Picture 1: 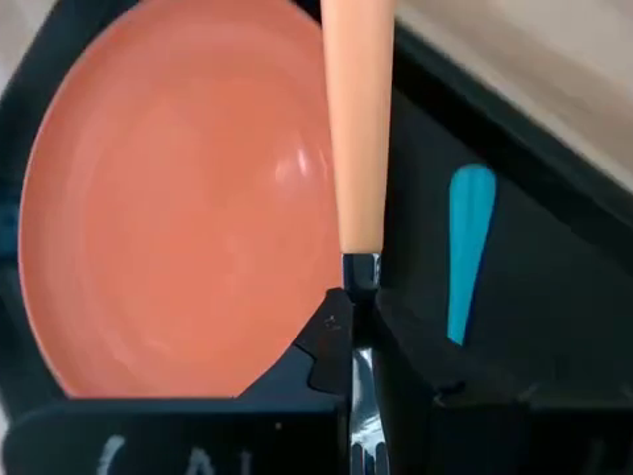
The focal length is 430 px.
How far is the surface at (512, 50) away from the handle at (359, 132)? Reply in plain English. Roughly 160 millimetres.
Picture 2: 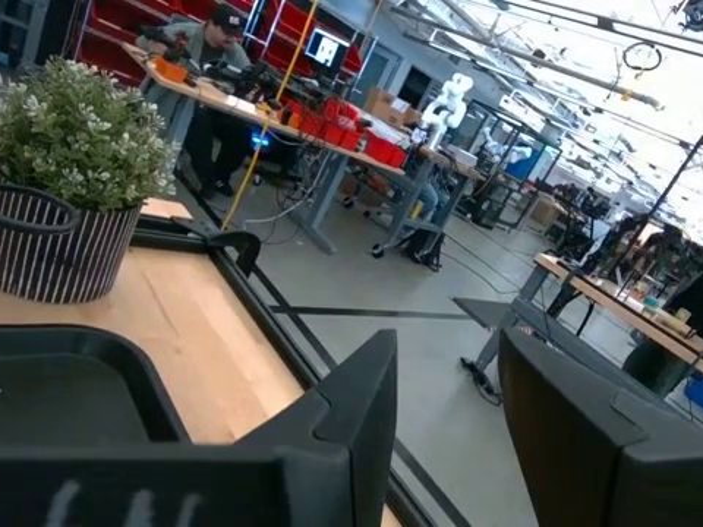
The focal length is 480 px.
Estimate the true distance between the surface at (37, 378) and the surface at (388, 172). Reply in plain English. About 3020 millimetres.
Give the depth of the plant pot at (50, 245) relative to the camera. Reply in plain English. Somewhere near 478 millimetres.
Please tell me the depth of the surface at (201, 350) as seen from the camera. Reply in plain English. Around 544 millimetres.
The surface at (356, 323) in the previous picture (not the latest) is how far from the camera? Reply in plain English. 92 millimetres or so.
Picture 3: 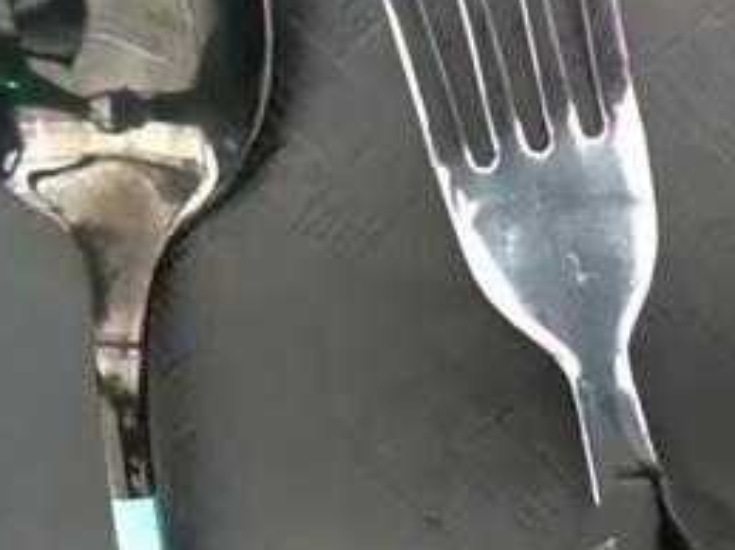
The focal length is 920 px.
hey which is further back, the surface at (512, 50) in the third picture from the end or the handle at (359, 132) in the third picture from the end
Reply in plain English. The more distant is the surface at (512, 50) in the third picture from the end.
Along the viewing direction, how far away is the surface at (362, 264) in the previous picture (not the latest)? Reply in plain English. 3405 millimetres.
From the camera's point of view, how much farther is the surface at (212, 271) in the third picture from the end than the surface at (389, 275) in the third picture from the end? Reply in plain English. Around 42 millimetres deeper.
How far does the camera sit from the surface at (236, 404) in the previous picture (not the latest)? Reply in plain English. About 491 millimetres from the camera.
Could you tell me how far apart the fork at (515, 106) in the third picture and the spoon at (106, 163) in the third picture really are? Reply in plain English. Just about 46 millimetres.
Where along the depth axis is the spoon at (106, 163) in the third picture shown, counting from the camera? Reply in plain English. About 111 millimetres.
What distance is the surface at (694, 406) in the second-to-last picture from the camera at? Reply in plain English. It's 2231 millimetres away.
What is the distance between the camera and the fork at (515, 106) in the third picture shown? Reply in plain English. 105 millimetres, roughly.
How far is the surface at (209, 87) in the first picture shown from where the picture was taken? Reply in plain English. 265 millimetres or so.
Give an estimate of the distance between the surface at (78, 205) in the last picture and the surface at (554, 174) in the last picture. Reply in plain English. They're about 53 millimetres apart.
